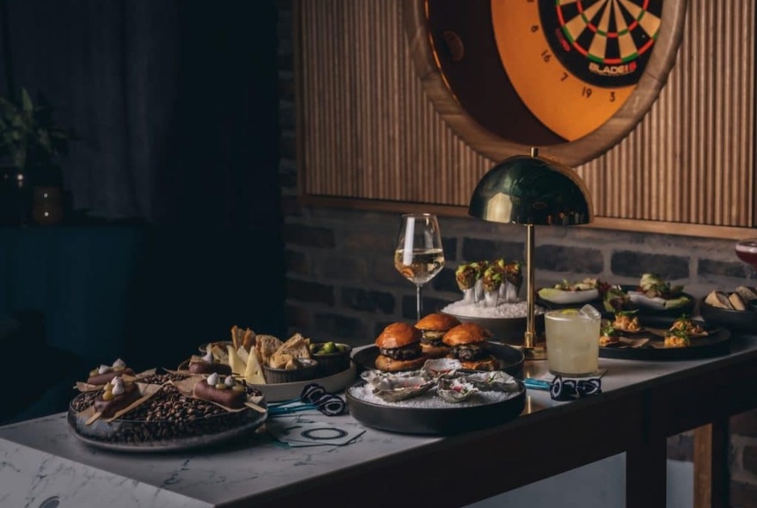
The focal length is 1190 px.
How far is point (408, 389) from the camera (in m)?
1.89
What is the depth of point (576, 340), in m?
2.15
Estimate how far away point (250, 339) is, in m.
2.20
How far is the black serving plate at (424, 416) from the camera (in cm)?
180.7
